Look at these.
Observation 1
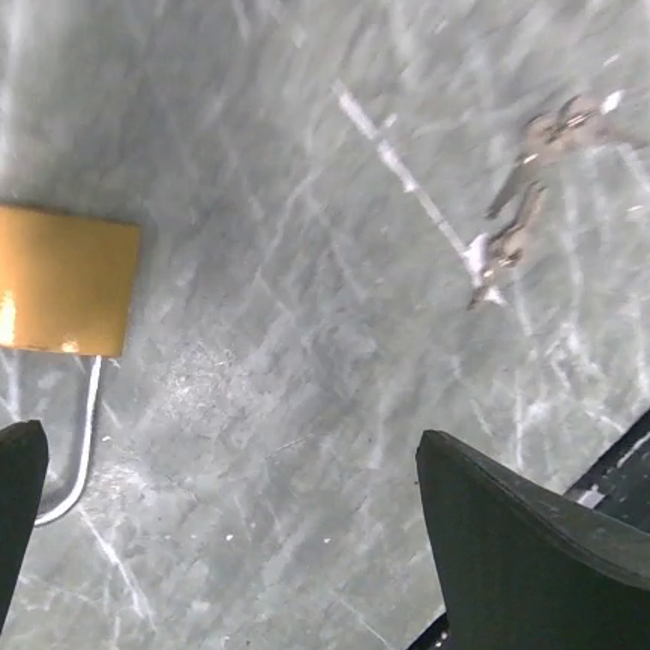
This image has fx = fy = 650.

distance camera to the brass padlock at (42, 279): 0.204 m
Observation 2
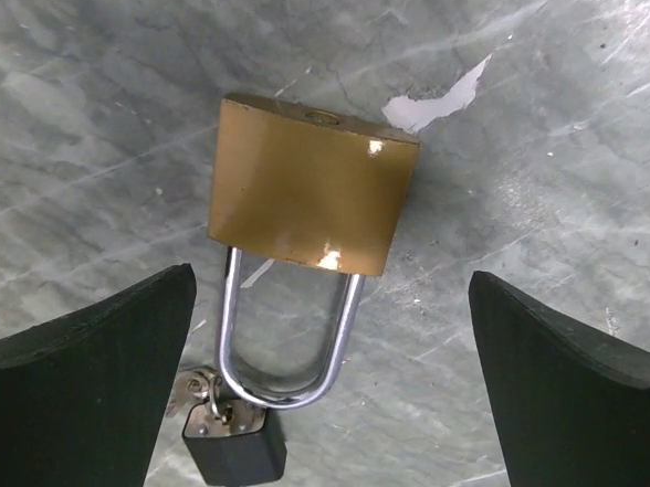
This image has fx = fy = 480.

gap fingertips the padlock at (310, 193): 0.030 m
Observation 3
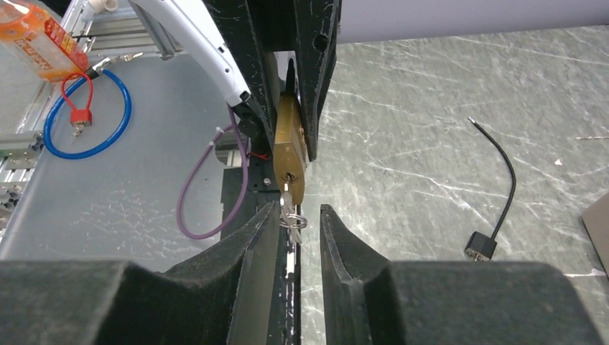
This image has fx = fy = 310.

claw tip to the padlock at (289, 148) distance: 0.034 m
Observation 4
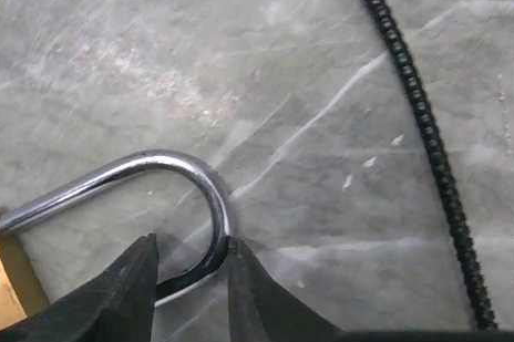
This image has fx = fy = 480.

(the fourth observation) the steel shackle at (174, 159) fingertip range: 0.028 m
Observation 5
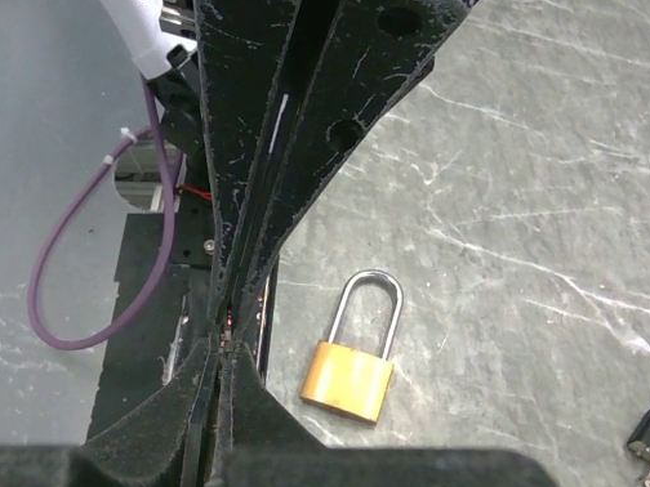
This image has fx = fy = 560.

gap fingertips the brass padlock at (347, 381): 0.260 m
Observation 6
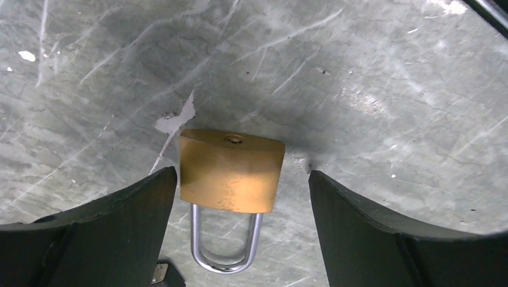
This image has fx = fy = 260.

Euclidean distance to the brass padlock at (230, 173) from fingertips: 0.018 m
